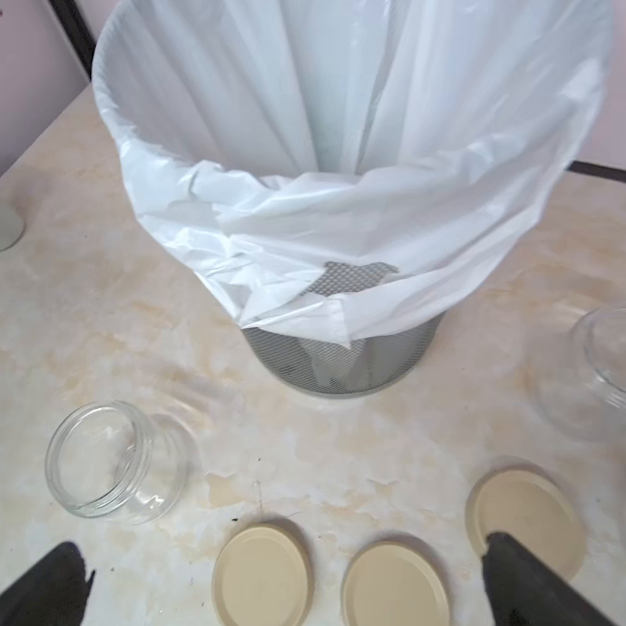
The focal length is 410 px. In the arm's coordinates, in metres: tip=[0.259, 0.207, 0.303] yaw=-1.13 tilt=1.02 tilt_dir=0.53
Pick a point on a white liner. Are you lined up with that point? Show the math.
White liner: at (346, 134)
Going straight down, the gripper lands at: (336, 591)
Gap right in the picture: about 0.034 m
Gap up in the picture: about 0.330 m
Picture right, in the arm's axes = (cos(yaw), sin(yaw)) = (cos(-1.13), sin(-1.13)) = (0.427, -0.904)
Picture up, in the arm's axes = (-sin(yaw), cos(yaw)) = (0.904, 0.427)
Move = gap right * picture right + gap up * picture up = 0.034 * (0.427, -0.904) + 0.330 * (0.904, 0.427) = (0.313, 0.110) m
New position = tip + move = (0.259, 0.207) + (0.313, 0.110) = (0.572, 0.317) m
Distance to move = sqrt(0.313^2 + 0.110^2) = 0.332 m
Lined up (within 0.02 m)? 0.332 >= 0.02, so no
